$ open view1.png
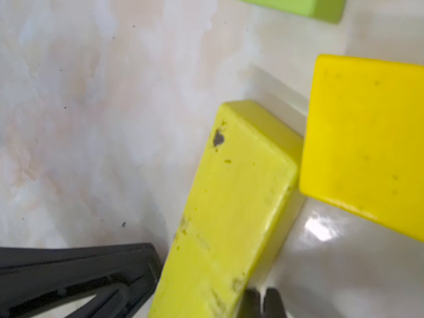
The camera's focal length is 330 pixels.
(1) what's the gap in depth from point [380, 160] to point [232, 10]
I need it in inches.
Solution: 1.5
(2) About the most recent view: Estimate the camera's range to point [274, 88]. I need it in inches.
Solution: 3.6
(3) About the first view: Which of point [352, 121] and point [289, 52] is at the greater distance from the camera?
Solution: point [289, 52]
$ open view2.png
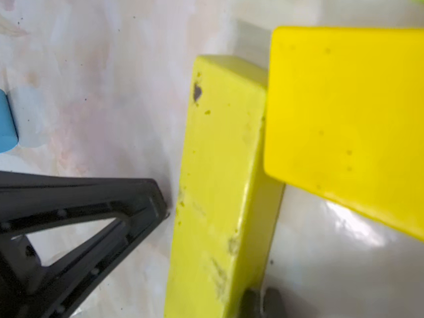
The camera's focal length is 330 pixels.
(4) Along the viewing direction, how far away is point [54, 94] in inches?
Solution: 9.6
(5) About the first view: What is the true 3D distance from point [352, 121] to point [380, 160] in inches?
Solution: 0.4
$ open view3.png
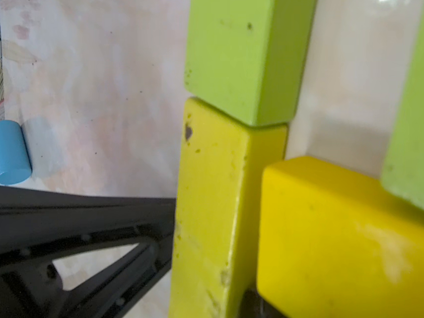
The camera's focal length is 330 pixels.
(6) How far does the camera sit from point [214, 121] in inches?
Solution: 3.2
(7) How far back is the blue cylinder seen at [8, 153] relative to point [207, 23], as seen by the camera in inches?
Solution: 11.4
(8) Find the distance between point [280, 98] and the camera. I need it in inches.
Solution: 2.9
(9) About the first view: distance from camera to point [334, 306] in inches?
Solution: 3.5
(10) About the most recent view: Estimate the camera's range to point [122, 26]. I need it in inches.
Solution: 6.1
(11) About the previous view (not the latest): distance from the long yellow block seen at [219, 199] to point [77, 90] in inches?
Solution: 6.0
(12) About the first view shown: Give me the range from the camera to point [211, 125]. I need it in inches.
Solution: 4.4
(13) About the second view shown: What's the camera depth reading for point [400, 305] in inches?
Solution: 2.6
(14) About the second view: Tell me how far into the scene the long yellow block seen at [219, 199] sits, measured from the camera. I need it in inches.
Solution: 3.3
